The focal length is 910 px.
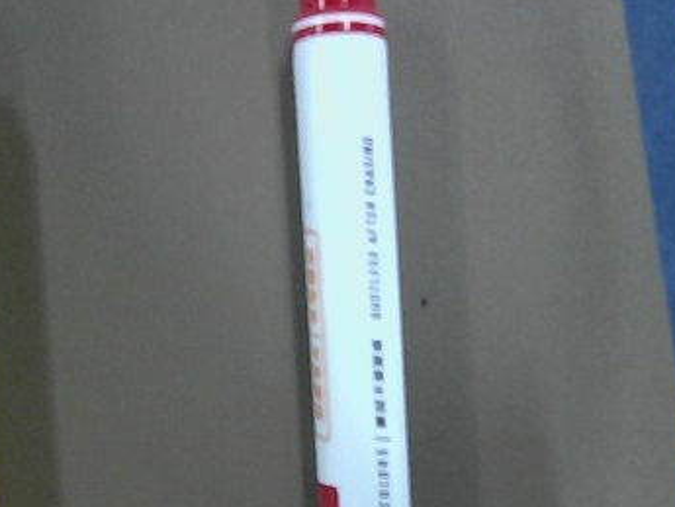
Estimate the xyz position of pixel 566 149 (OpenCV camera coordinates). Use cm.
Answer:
(4.0, -1.8, 15.8)

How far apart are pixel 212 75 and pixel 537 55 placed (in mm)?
57

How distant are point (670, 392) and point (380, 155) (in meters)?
0.07

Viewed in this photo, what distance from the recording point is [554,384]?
0.16m

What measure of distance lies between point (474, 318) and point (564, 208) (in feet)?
0.08

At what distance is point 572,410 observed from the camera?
0.516 ft

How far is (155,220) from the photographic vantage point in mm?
161

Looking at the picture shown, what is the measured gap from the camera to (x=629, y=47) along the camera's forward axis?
15.8 cm

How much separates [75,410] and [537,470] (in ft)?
0.27

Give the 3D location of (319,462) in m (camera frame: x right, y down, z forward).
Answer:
(-0.003, 0.034, 0.147)

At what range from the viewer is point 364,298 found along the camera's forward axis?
144 millimetres

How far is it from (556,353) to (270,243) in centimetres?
5.4

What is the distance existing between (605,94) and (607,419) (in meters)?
0.06

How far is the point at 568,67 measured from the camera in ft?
0.52

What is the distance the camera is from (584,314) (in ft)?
0.52

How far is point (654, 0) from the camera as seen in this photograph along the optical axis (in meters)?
0.16

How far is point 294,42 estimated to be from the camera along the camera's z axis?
0.15 metres

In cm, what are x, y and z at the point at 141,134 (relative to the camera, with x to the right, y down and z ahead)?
(-3.4, -2.1, 16.1)
